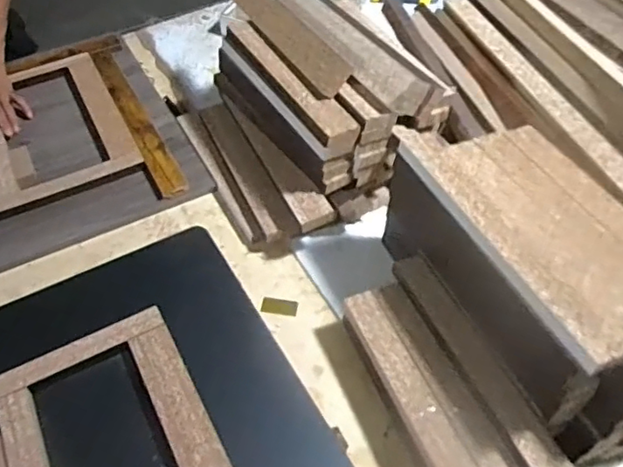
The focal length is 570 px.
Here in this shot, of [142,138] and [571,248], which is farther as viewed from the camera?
[142,138]

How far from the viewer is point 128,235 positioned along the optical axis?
0.85 meters

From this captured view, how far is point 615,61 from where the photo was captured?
0.88 metres

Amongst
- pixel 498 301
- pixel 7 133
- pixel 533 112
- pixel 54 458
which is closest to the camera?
pixel 54 458

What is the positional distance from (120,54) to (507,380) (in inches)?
36.63

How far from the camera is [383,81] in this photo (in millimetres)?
764

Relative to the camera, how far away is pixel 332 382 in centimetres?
73.2

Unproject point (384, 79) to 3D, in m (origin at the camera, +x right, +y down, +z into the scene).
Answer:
(0.094, -0.205, 0.763)

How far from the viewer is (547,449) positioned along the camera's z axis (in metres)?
0.61

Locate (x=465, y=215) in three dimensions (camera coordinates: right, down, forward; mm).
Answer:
(159, -22, 639)

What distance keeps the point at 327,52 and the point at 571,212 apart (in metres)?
0.37

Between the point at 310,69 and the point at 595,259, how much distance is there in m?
0.42

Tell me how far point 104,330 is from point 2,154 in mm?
414

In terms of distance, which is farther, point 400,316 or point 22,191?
point 22,191

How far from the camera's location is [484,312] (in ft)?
2.27

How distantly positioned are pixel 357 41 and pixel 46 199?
533 mm

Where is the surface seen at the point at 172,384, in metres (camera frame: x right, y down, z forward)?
(-0.166, 0.177, 0.673)

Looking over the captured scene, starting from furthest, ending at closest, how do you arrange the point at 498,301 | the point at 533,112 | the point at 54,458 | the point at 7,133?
the point at 7,133 → the point at 533,112 → the point at 498,301 → the point at 54,458

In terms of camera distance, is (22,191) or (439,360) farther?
(22,191)

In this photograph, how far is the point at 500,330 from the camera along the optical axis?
67.6cm

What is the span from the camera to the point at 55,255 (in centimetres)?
81.5

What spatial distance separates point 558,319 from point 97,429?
1.597 ft

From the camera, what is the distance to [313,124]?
75.8 centimetres
